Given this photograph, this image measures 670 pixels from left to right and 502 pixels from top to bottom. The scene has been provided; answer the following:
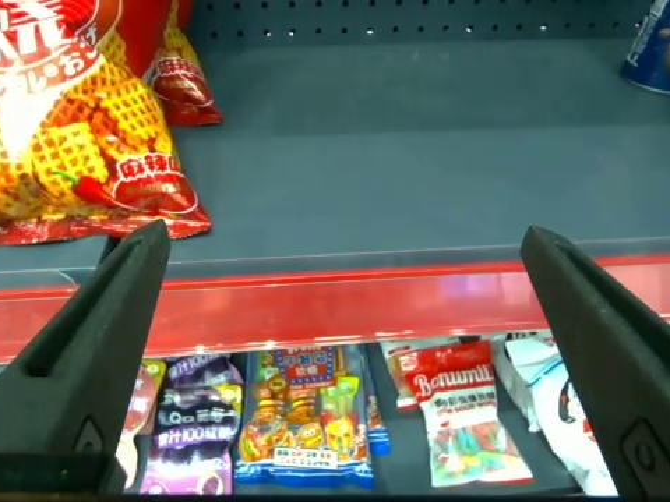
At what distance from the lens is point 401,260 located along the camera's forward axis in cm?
24.6

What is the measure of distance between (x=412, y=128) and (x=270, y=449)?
1.340 ft

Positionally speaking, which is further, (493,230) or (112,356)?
(493,230)

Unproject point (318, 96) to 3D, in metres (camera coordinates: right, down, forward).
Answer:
(-0.014, -0.127, 0.378)

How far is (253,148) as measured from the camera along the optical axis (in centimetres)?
32.0

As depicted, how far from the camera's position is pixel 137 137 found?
23.9cm

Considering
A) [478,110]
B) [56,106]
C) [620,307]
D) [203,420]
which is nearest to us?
[620,307]

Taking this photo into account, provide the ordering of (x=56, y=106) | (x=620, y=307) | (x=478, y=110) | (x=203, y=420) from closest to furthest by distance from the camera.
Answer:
(x=620, y=307)
(x=56, y=106)
(x=478, y=110)
(x=203, y=420)

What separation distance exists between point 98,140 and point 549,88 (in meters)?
0.356

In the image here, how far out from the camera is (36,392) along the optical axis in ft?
0.226

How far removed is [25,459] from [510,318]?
241 millimetres

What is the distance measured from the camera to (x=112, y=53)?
247 millimetres

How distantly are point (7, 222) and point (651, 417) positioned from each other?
29.9cm

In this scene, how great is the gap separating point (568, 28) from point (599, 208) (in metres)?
0.289

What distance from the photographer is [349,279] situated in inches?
9.22

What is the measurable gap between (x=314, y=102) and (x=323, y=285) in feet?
0.639

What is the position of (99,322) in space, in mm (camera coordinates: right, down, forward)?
(-45, 14, 85)

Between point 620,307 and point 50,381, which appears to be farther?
point 620,307

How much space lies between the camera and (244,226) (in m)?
0.260

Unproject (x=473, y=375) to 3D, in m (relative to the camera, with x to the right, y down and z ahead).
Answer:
(0.180, 0.163, 0.599)

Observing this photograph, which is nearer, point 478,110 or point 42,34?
point 42,34

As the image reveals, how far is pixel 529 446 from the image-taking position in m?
0.539

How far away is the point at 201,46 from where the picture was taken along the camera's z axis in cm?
45.0
